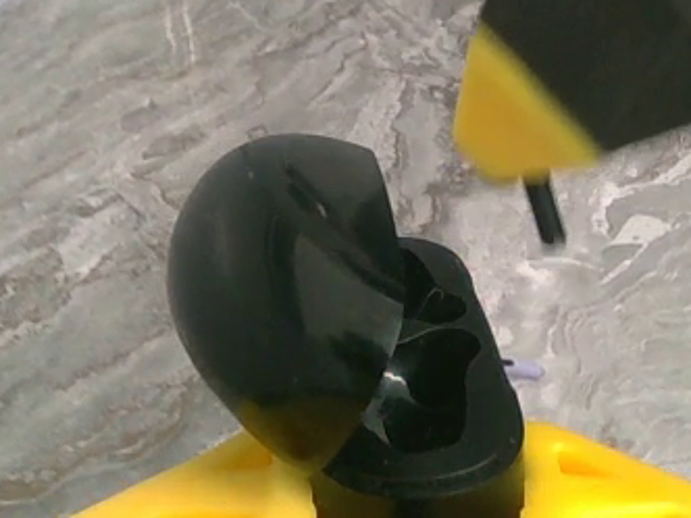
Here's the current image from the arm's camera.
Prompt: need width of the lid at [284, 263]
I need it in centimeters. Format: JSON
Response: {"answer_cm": 2.0}

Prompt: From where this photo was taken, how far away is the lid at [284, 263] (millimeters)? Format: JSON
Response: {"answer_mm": 66}

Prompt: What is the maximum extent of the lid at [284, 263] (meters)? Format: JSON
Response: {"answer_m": 0.029}

